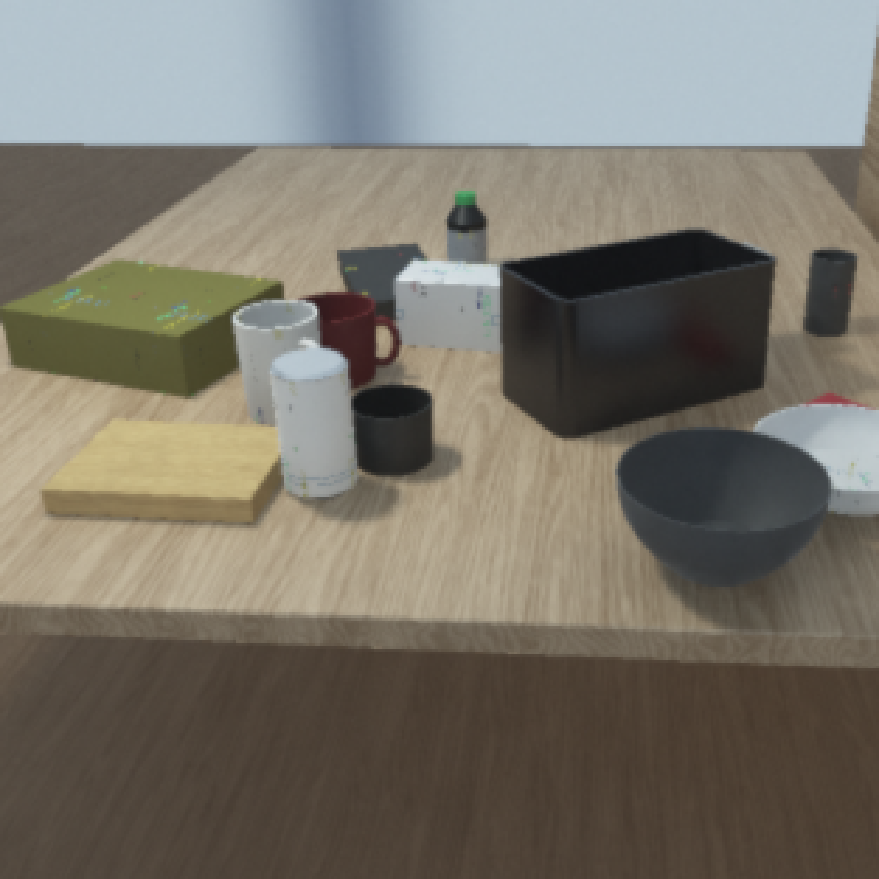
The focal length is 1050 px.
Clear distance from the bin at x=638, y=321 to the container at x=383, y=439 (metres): 0.115
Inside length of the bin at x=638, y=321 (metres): 0.255
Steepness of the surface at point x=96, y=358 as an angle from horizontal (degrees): 90
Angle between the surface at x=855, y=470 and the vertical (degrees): 90
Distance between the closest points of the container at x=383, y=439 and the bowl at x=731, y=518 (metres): 0.209
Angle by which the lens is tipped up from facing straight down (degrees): 63
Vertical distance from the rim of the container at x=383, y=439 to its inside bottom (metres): 0.057
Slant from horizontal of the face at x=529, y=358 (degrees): 90
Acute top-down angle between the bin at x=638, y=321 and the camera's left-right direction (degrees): 25
